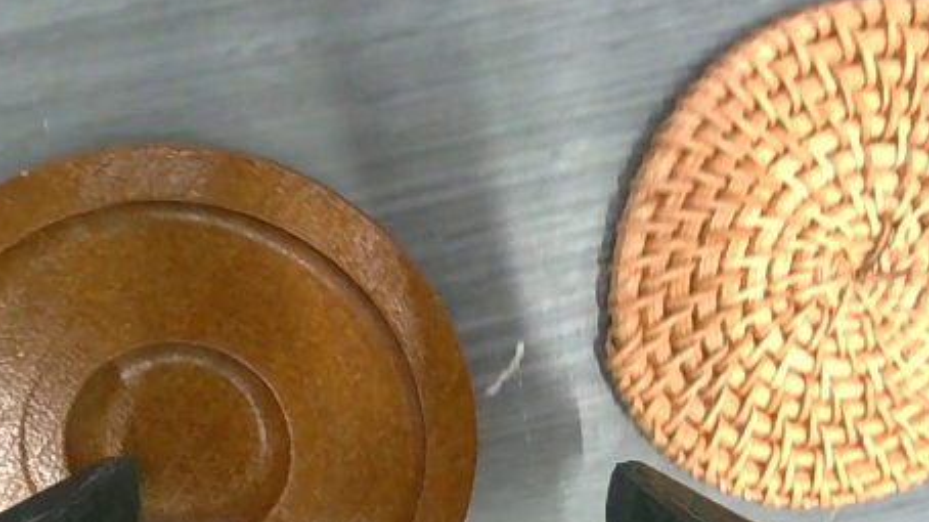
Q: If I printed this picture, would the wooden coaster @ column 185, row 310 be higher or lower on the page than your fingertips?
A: higher
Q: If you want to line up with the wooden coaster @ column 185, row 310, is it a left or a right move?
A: left
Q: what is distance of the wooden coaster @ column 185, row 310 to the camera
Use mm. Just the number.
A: 141
